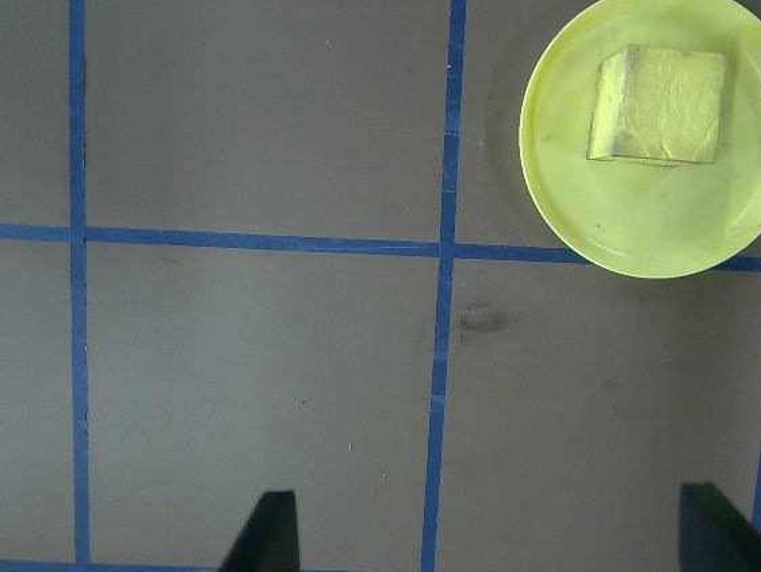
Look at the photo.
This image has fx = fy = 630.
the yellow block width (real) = 0.074 m
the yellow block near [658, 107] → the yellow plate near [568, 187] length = 0.082 m
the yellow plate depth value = 0.417 m
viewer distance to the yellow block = 0.355 m
